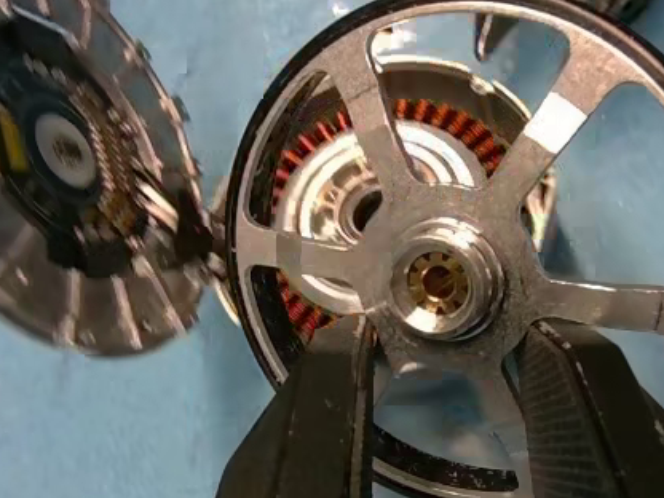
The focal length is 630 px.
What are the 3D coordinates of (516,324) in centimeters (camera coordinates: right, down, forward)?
(3.0, 1.2, 9.8)

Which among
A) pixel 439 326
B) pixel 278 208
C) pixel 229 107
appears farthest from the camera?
pixel 229 107

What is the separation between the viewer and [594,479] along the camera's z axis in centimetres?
6.5

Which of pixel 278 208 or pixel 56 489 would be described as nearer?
pixel 278 208

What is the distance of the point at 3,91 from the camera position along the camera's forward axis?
0.126 meters

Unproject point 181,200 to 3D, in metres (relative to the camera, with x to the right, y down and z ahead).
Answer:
(-0.037, -0.012, 0.159)

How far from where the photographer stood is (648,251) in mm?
165

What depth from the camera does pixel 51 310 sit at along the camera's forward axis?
11.4 centimetres

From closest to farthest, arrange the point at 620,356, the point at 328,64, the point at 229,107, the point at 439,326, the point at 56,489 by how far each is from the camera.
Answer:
the point at 620,356, the point at 439,326, the point at 328,64, the point at 56,489, the point at 229,107

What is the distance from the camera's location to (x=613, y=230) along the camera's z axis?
17.2cm

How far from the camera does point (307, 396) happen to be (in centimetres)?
7.7

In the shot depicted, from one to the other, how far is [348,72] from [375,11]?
11 millimetres

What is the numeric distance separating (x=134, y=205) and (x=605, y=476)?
0.122 metres

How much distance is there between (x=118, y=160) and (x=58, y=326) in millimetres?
53

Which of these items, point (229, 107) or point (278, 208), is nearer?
point (278, 208)

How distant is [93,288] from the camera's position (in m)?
0.129

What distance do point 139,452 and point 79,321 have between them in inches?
3.44

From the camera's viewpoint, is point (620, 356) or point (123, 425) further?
point (123, 425)

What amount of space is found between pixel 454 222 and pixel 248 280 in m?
0.075

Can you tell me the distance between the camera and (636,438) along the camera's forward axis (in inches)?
2.52

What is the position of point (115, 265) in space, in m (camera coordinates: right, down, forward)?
(-0.046, 0.004, 0.139)

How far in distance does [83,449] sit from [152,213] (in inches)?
3.54

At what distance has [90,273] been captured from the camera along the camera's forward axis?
0.428 ft
